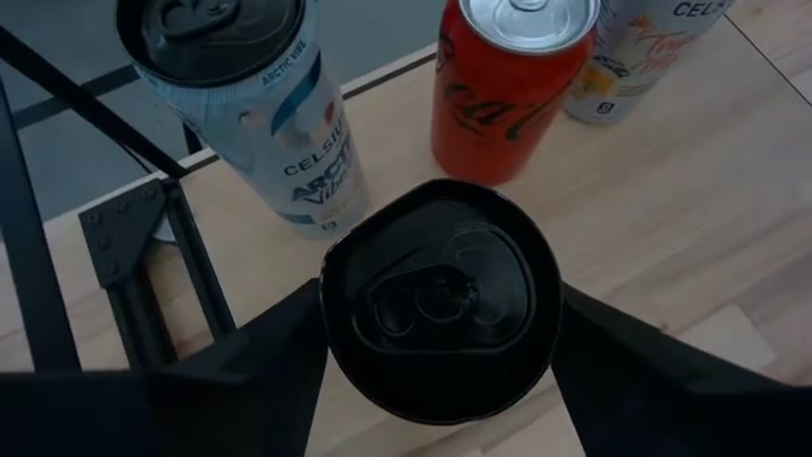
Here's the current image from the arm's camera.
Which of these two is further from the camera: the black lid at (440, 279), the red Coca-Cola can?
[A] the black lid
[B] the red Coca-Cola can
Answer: B
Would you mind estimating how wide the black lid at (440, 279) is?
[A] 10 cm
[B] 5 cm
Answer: B
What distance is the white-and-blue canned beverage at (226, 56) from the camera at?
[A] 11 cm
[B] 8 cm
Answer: A
